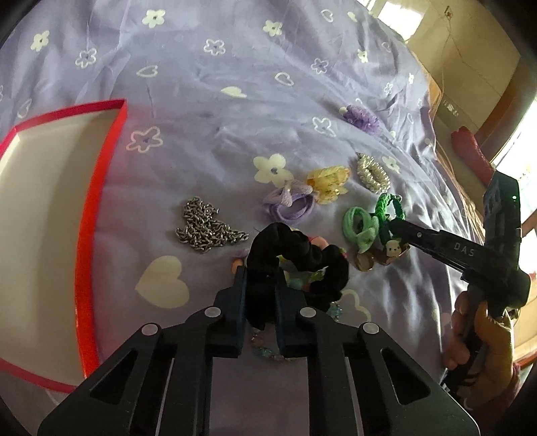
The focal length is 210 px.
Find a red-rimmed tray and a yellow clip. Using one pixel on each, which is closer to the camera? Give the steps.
Red-rimmed tray: pixel (98, 187), depth: about 13.2 cm
Yellow clip: pixel (329, 183), depth: about 18.9 cm
Comparison: 13.2 < 18.9
Closer: red-rimmed tray
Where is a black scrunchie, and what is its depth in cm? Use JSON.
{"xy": [299, 258], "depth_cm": 12.4}
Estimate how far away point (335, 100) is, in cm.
36.6
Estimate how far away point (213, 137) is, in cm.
20.7
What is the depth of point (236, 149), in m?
0.206
